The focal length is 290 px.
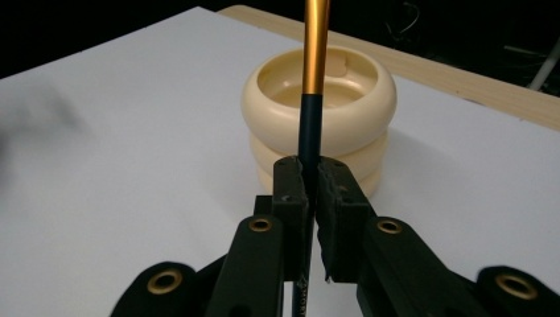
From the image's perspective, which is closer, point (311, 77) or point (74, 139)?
point (311, 77)

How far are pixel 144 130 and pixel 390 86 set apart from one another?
273 millimetres

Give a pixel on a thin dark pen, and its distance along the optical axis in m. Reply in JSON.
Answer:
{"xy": [315, 53], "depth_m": 0.082}

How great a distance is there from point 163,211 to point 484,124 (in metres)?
0.31

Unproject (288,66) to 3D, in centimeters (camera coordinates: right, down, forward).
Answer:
(0.7, -7.0, 21.9)

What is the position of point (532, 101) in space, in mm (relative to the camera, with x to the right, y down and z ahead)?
(287, -65, 323)

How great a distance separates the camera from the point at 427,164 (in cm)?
25.0

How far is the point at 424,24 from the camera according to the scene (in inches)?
56.74

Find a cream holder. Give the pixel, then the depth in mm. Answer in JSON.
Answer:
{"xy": [344, 120], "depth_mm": 162}

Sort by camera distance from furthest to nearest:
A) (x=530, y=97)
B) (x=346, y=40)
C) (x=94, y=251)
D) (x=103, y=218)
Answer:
1. (x=346, y=40)
2. (x=530, y=97)
3. (x=103, y=218)
4. (x=94, y=251)

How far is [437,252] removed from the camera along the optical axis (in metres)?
0.20

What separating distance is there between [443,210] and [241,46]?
369 mm

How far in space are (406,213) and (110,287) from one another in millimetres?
225

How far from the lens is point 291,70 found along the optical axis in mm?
223

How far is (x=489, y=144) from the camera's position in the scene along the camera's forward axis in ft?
0.84

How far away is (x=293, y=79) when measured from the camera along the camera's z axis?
0.755 ft

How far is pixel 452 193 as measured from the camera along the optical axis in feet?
0.74

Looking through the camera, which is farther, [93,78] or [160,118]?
[93,78]

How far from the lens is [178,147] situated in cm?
30.3
